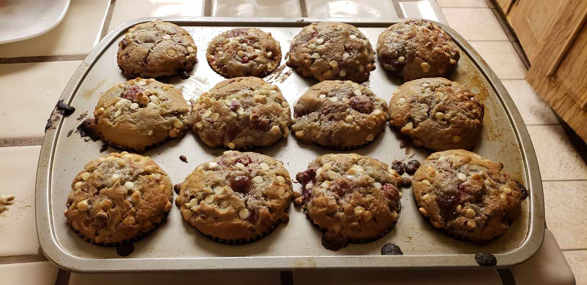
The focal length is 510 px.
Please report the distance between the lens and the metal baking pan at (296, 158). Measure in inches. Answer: About 16.5 inches.
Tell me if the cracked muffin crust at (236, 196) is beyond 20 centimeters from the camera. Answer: Yes
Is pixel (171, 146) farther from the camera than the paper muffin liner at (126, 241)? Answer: Yes
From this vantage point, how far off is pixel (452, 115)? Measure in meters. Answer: Looks like 0.419 meters.
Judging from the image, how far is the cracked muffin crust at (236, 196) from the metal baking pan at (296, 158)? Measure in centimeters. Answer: About 6.9 centimeters.
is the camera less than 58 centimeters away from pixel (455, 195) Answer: Yes
